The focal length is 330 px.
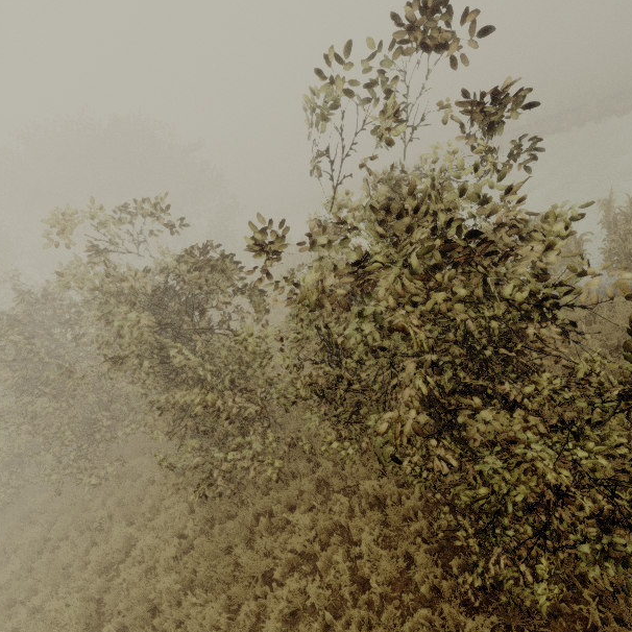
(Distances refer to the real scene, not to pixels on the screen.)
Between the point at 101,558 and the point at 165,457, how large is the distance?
174 inches

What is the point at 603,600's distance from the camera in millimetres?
4549

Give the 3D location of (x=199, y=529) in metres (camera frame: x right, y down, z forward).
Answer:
(-2.91, 5.35, 8.45)

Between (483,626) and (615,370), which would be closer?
(483,626)

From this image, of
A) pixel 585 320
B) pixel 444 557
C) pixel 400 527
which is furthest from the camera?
pixel 585 320

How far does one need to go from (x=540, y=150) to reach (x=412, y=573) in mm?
6838

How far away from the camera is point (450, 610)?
4.85 metres

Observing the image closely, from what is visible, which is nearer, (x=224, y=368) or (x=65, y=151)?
(x=224, y=368)

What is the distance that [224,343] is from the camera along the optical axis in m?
7.41

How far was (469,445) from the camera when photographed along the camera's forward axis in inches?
156

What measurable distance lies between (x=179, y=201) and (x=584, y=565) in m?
33.4

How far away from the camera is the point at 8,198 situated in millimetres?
25363

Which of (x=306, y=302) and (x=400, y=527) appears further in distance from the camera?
(x=400, y=527)

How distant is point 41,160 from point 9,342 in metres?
25.6

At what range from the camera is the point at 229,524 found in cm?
729

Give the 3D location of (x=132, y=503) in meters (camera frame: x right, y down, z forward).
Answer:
(-5.12, 5.25, 9.48)

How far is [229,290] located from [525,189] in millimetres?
20243

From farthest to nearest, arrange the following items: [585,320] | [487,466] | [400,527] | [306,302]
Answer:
1. [585,320]
2. [400,527]
3. [306,302]
4. [487,466]

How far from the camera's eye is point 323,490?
26.2 ft

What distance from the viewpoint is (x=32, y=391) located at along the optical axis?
8.78m

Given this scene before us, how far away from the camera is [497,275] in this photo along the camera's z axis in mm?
3669

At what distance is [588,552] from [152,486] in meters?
10.1
